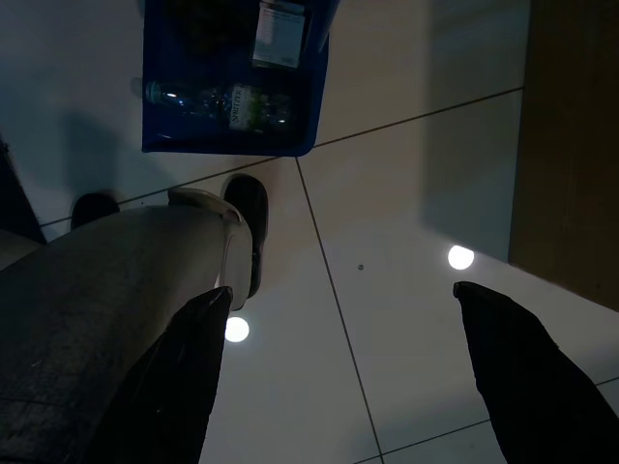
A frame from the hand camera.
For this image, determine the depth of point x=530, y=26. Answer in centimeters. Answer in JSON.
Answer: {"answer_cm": 59.1}
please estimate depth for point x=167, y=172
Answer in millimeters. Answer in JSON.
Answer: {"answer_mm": 570}
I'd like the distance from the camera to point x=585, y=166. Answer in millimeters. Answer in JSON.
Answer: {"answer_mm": 486}
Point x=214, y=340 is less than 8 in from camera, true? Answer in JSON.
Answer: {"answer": true}
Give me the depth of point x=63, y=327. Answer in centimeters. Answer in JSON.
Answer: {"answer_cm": 10.9}
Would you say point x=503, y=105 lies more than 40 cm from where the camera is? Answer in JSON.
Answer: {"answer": true}
